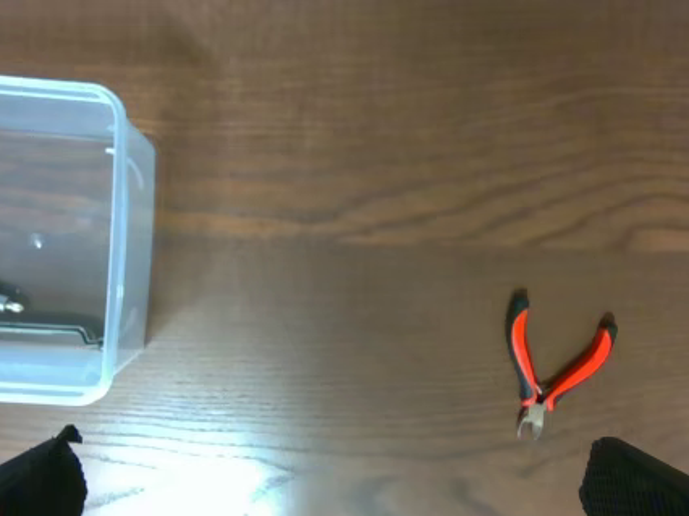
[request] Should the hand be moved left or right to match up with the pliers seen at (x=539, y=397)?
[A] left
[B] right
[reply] [B]
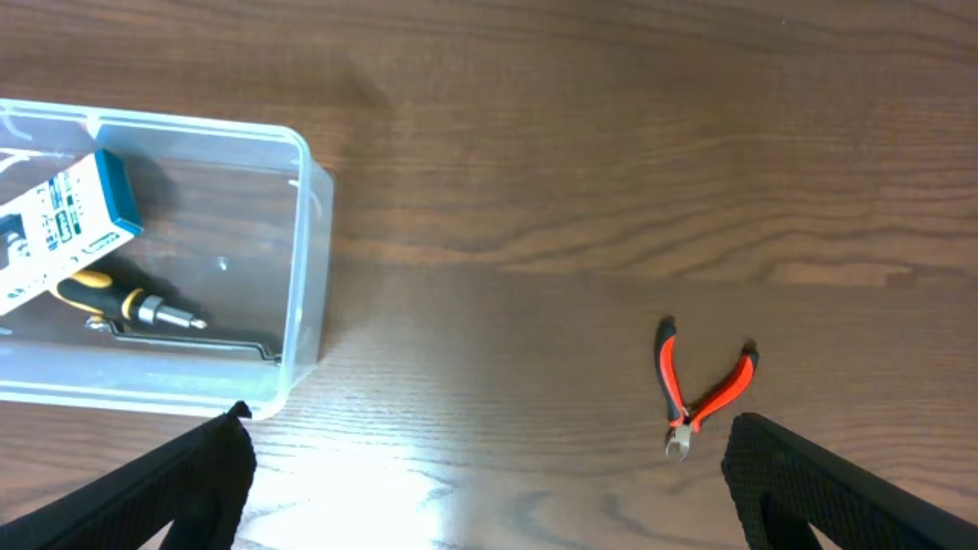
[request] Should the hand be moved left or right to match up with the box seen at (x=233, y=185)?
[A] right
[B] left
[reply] [B]
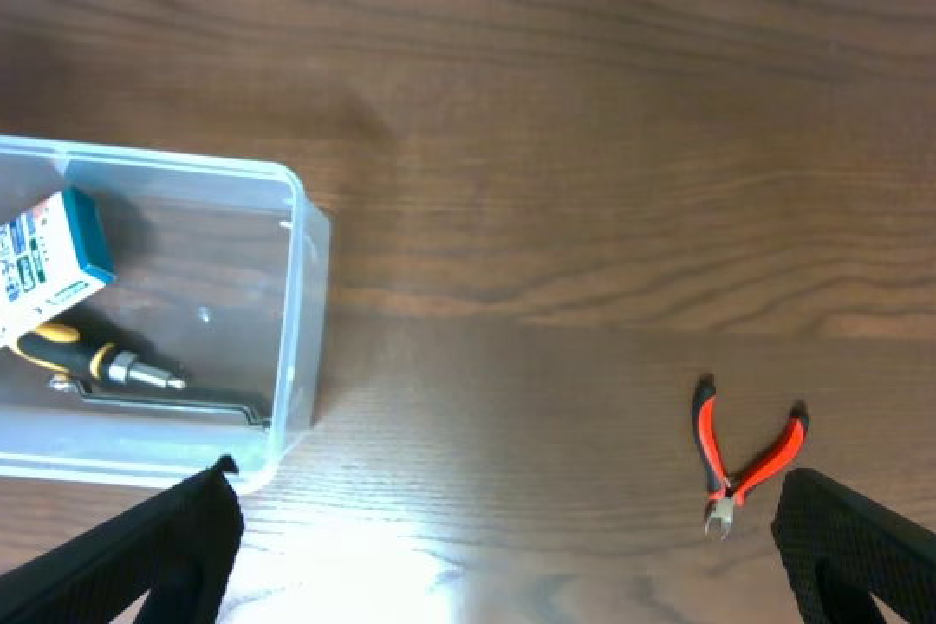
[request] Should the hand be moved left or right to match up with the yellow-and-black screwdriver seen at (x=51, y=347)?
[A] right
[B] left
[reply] [B]
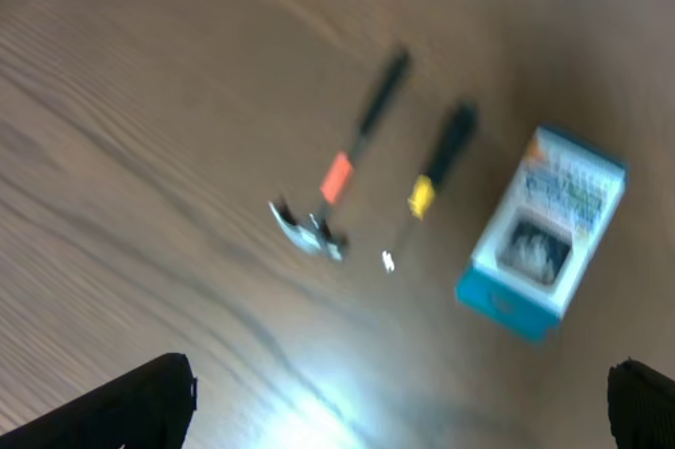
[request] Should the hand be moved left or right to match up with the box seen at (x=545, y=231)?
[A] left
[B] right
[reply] [B]
